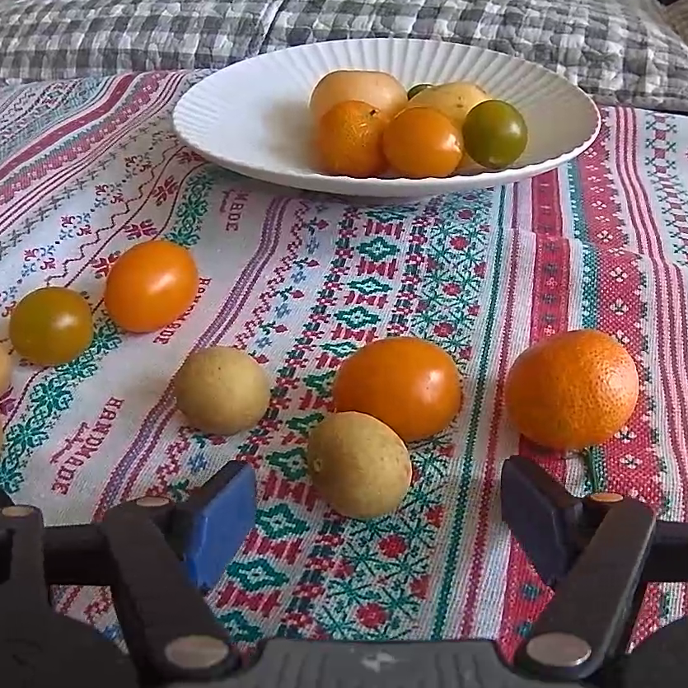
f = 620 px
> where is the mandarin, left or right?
right
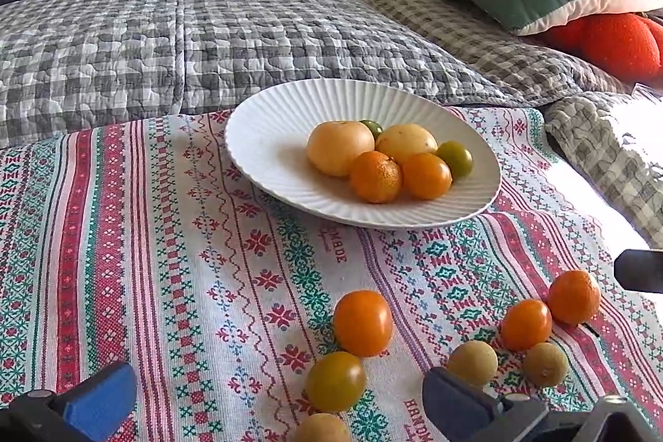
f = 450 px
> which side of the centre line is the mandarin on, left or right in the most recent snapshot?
right
